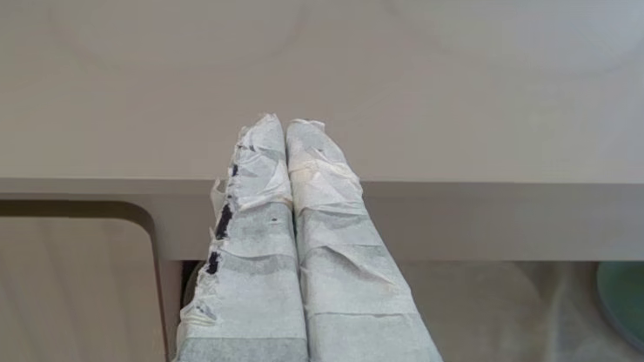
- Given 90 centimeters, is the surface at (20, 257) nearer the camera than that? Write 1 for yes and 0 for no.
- 1
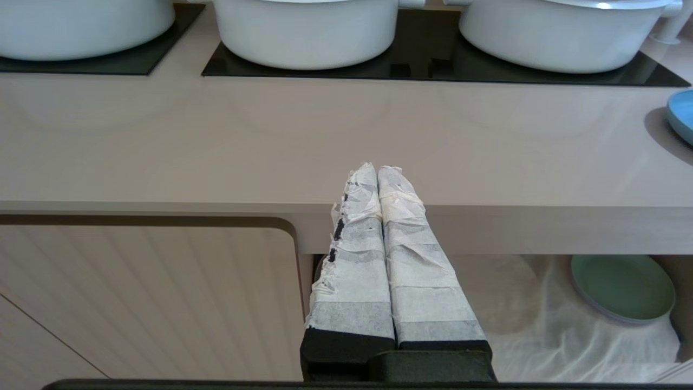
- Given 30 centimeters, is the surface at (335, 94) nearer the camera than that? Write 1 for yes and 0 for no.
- 0
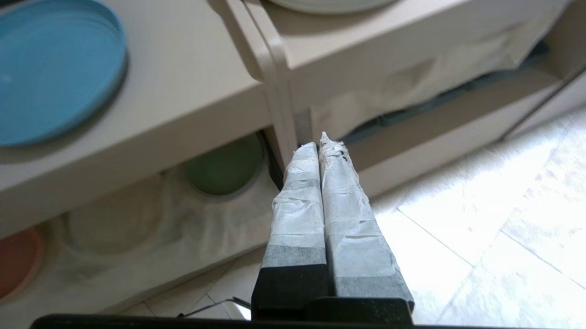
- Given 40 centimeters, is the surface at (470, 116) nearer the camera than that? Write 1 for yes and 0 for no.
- 0
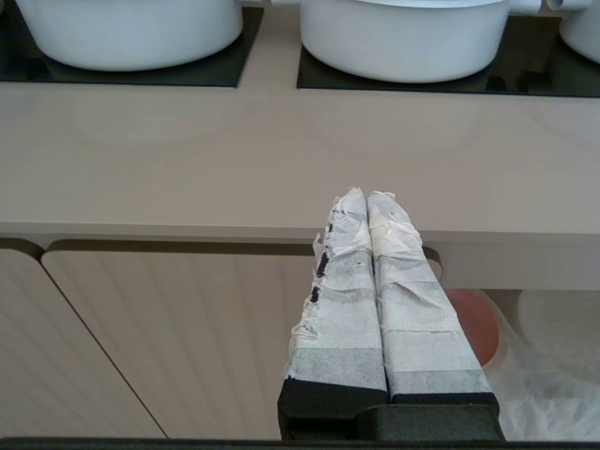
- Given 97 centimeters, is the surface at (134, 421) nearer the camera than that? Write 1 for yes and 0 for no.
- 1
